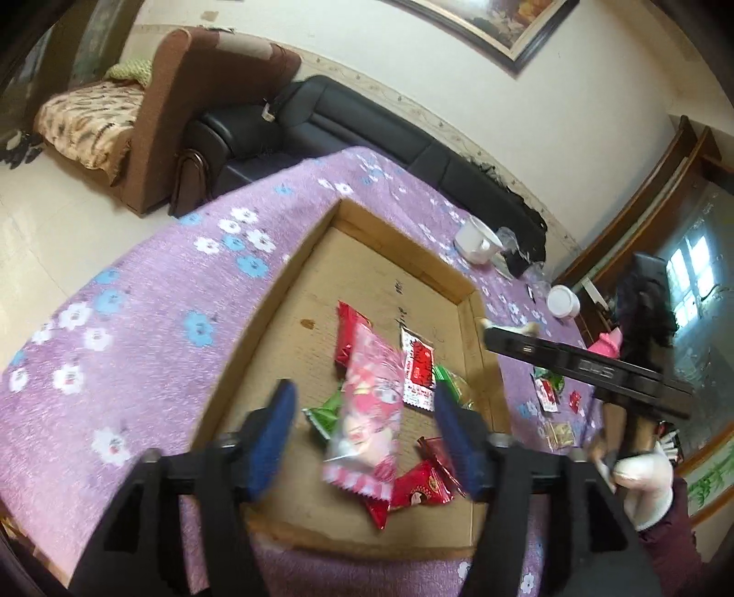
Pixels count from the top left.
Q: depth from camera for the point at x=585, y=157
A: 124.5cm
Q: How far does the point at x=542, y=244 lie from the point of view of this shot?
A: 150.4cm
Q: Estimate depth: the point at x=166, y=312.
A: 14.0cm
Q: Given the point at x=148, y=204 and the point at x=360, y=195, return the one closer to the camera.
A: the point at x=360, y=195
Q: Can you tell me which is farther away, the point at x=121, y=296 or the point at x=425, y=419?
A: the point at x=425, y=419
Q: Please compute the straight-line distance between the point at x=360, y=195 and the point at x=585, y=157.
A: 190.8cm
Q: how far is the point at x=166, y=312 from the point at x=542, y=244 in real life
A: 189.7cm
